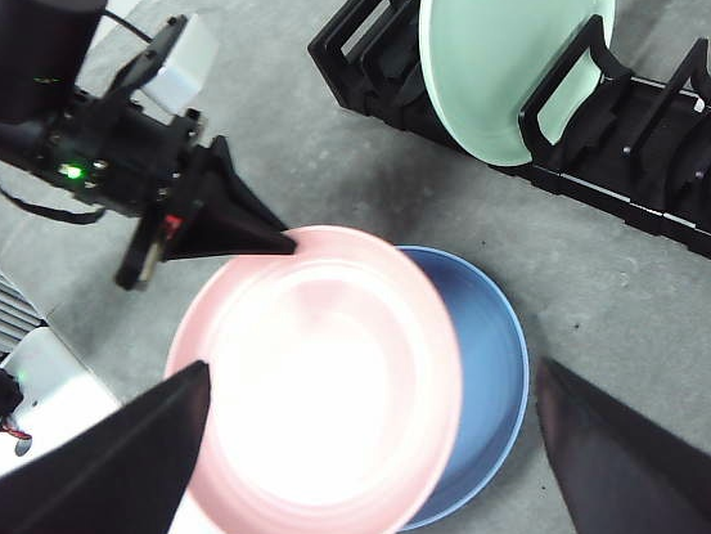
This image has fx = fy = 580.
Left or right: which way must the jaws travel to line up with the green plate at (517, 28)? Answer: right
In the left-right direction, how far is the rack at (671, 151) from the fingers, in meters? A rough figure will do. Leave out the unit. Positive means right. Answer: 0.21
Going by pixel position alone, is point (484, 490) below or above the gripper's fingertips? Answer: below
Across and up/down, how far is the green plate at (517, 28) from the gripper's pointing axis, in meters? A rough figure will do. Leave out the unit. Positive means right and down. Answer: (0.11, -0.06)
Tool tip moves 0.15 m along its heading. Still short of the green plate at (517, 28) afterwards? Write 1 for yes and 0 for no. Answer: 1
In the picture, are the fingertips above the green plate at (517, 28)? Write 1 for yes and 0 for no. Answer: 0
